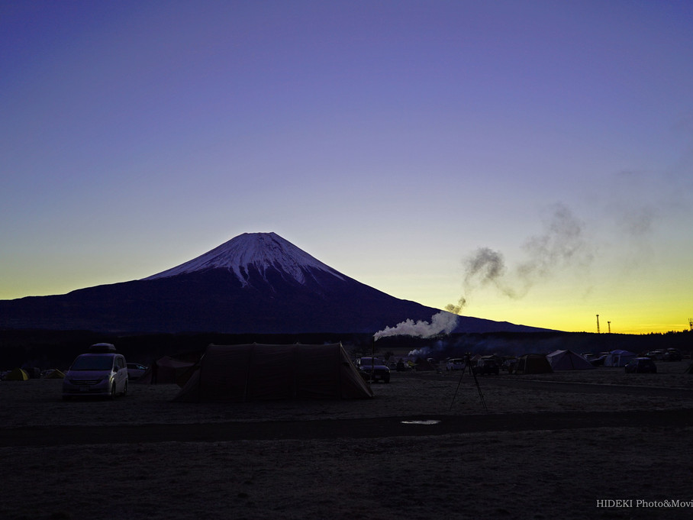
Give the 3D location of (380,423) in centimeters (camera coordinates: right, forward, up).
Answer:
(83, 1667, -398)

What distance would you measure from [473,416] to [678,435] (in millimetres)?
5696

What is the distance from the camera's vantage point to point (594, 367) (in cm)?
6781

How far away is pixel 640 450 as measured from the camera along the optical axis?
1148cm

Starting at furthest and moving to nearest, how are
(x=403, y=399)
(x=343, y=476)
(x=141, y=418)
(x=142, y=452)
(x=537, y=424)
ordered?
1. (x=403, y=399)
2. (x=141, y=418)
3. (x=537, y=424)
4. (x=142, y=452)
5. (x=343, y=476)

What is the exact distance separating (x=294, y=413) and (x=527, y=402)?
800 centimetres

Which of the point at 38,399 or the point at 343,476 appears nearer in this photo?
the point at 343,476

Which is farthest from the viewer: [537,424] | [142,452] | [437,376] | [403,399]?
[437,376]

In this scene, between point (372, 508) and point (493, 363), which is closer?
point (372, 508)

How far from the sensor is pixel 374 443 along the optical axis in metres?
12.8

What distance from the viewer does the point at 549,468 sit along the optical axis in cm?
992

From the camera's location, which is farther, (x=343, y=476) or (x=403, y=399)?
(x=403, y=399)

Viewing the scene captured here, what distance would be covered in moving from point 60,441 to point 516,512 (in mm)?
9626

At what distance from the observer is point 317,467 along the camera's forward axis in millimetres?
10234

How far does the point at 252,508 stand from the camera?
7699 millimetres

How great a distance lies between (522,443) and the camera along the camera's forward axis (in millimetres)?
12452

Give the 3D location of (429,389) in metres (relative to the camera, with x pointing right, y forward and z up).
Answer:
(3.89, 32.15, -6.10)

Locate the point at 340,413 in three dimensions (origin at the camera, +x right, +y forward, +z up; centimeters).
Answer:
(-19, 1976, -443)

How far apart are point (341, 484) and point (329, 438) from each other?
4817mm

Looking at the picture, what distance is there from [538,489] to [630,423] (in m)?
8.35

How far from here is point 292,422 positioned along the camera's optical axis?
56.7 ft

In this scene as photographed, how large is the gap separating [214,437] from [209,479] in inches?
189

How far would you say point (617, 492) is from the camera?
329 inches
